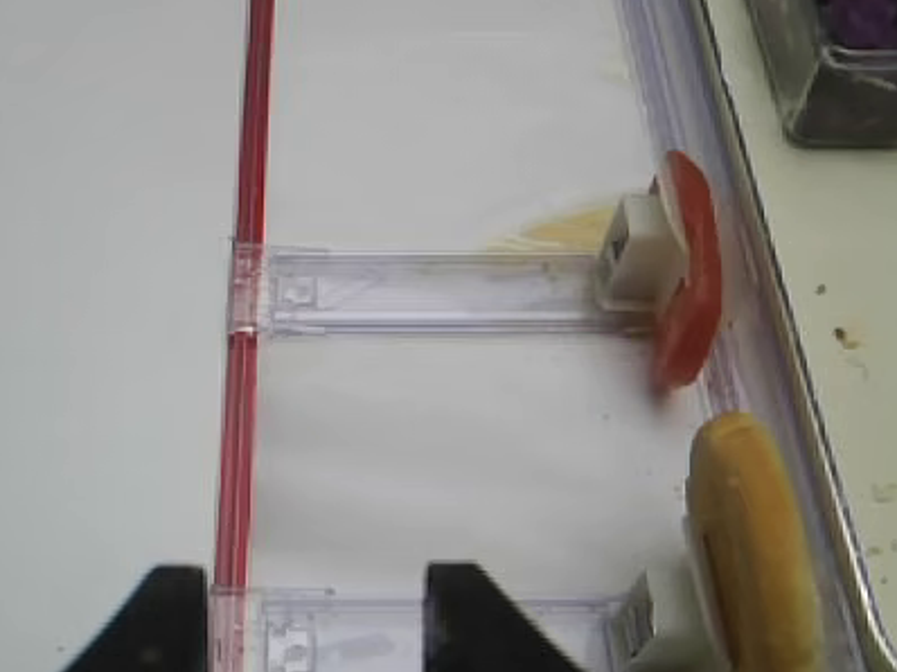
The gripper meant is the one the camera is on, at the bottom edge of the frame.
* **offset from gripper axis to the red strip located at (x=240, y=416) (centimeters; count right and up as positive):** -2, -8
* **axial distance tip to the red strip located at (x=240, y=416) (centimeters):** 24
